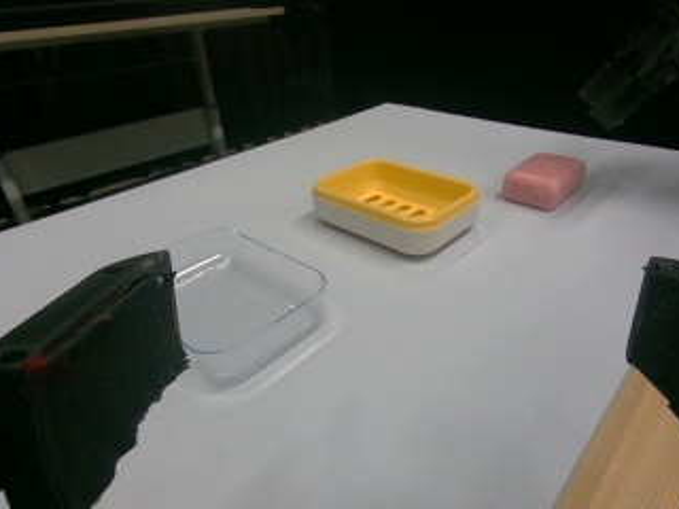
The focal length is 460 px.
Q: Where in the image do you see the pink soap bar, and how far from the camera (in cm)? It may not be in the frame, in which case answer None.
A: <546, 179>, 40.8 cm
Q: Which sits further from the lens, pixel <554, 312> or pixel <599, 115>?
A: pixel <599, 115>
Q: does the camera sit more than 15 cm from pixel <302, 435>
Reply YES or NO.
A: YES
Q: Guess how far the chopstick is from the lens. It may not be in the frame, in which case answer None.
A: None
